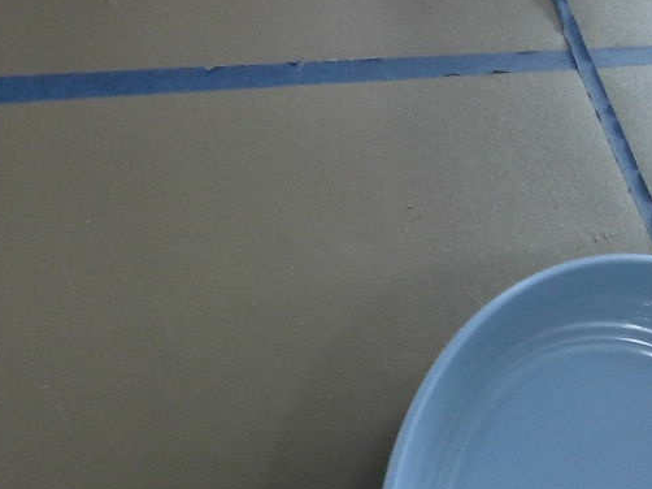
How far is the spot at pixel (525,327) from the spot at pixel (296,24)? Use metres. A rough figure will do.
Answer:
0.14
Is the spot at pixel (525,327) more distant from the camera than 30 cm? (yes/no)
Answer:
No
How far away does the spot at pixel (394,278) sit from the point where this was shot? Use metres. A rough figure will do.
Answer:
0.20
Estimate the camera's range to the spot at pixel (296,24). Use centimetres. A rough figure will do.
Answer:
23
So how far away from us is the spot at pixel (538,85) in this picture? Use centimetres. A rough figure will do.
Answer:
25
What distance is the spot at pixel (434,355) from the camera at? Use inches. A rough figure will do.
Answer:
8
